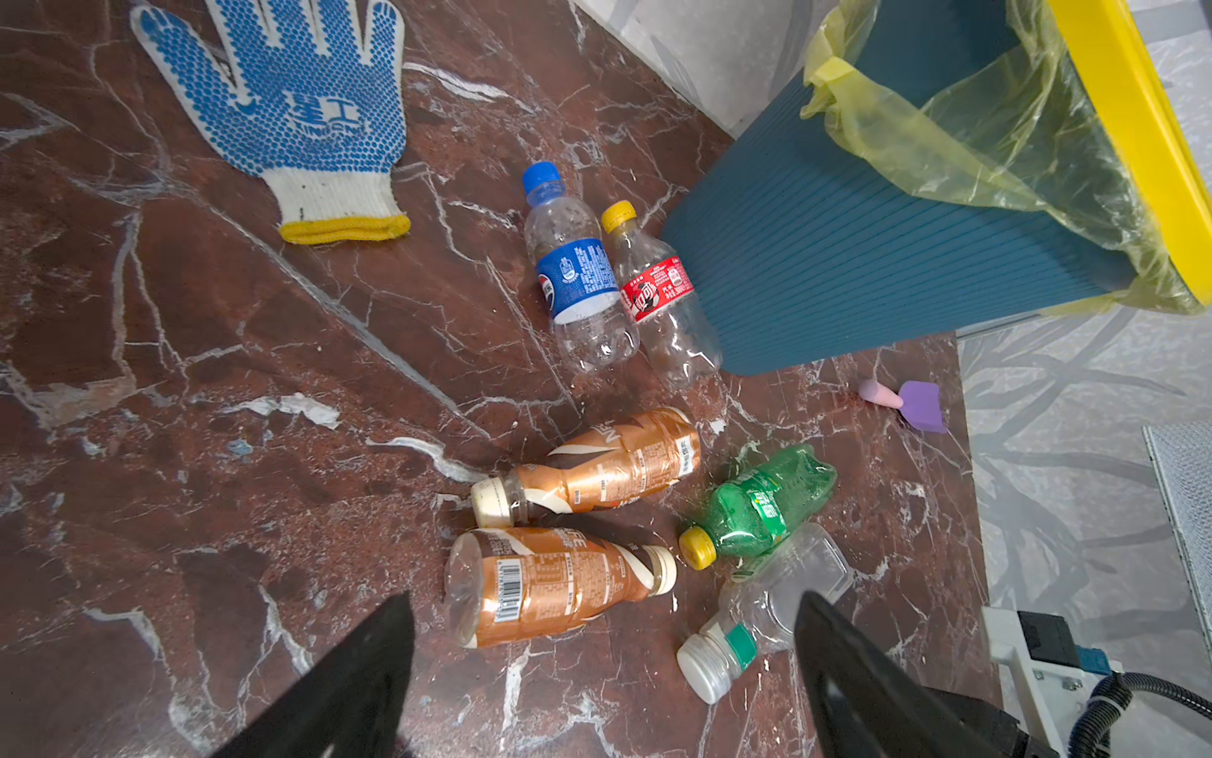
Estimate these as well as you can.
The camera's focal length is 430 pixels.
If the robot picked up the brown bottle seen at 532,582, it would carry it to the blue-dotted glove by moving it to the left in the frame.
Sliding the blue-labelled bottle seen at 591,317 over to the blue-dotted glove would move it in the image in this vertical direction: up.
The blue-dotted glove sits, compared with the green bottle seen at 764,503, to the left in the photo.
For the blue-labelled bottle seen at 591,317 versus the brown bottle seen at 532,582 in the camera frame, the vertical direction is up.
